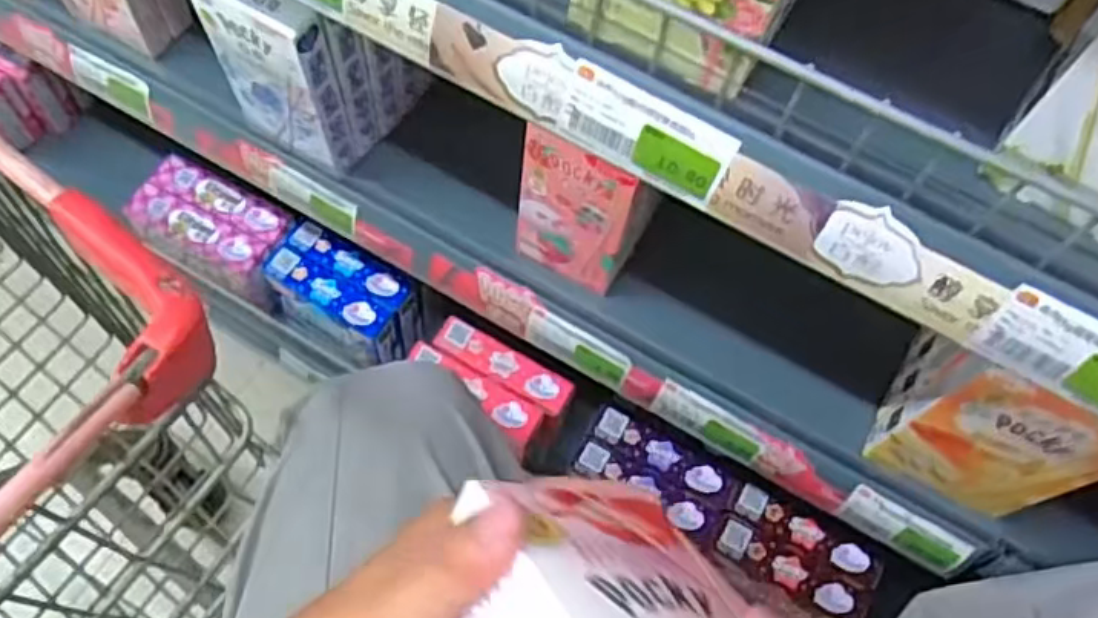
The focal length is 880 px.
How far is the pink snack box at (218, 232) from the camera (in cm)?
88.7
